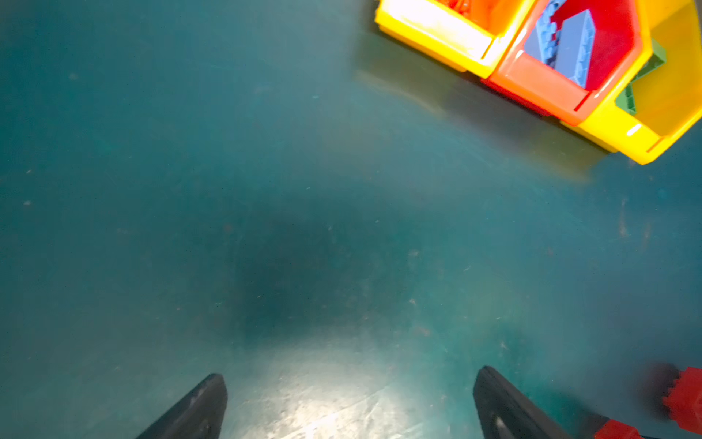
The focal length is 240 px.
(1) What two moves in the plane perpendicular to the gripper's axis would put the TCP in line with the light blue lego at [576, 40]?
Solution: 23.7 cm to the right, then 14.2 cm up
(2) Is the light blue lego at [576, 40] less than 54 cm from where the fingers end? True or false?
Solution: True
